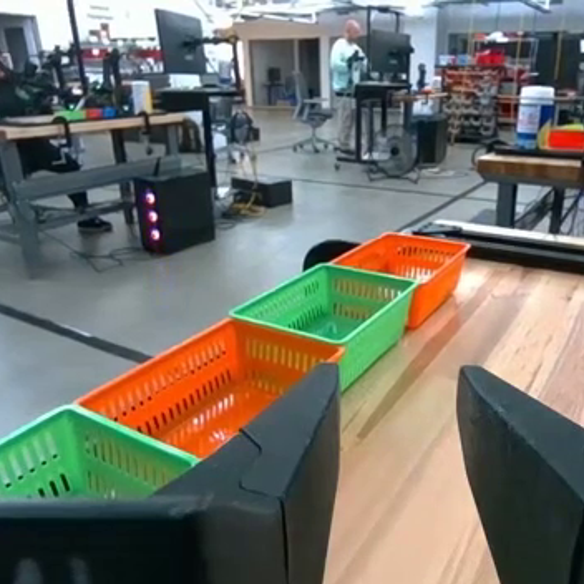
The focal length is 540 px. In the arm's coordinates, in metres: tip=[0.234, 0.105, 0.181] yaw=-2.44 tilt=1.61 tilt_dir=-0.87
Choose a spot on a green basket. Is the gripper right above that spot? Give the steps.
Green basket: at (73, 457)
Where the gripper would land: below the picture
Gap right in the picture ≈ -0.180 m
Gap up in the picture ≈ 0.180 m
Picture right, in the arm's axes = (cos(yaw), sin(yaw)) = (cos(-2.44), sin(-2.44)) = (-0.764, -0.645)
Picture up, in the arm's axes = (-sin(yaw), cos(yaw)) = (0.645, -0.764)
Move = gap right × picture right + gap up × picture up = -0.180 × (-0.764, -0.645) + 0.180 × (0.645, -0.764) = (0.254, -0.021) m
New position = tip + move = (0.234, 0.105) + (0.254, -0.021) = (0.488, 0.084) m
Length of the move = √(0.254² + (-0.021)²) = 0.255 m
Lined up (within 0.02 m)? 0.255 ≥ 0.02, so no
